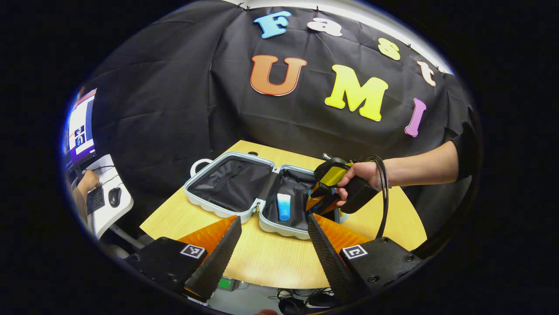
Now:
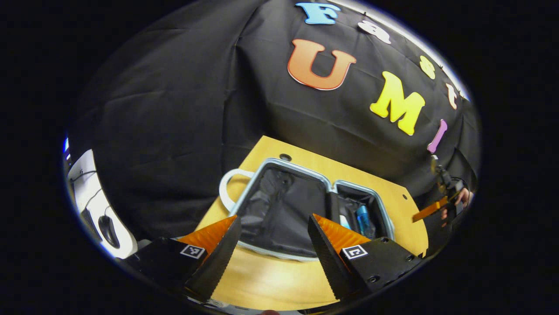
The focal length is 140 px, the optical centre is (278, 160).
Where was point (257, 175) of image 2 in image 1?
[217, 162]
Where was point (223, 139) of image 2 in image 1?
[211, 146]
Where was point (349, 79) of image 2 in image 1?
[302, 81]
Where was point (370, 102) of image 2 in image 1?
[325, 97]
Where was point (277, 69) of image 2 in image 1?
[243, 85]
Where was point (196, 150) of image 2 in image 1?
[190, 155]
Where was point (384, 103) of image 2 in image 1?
[339, 95]
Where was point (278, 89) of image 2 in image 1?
[245, 102]
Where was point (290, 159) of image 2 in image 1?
[257, 154]
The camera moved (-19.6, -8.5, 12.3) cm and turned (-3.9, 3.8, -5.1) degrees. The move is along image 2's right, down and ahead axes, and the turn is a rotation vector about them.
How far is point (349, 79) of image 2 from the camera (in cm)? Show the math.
Same point in image 1: (302, 81)
Lens distortion: too large to triangulate
Estimated depth ≈ 47.1 cm
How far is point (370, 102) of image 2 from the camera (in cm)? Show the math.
Same point in image 1: (325, 97)
Lens distortion: too large to triangulate
Estimated depth ≈ 49.9 cm
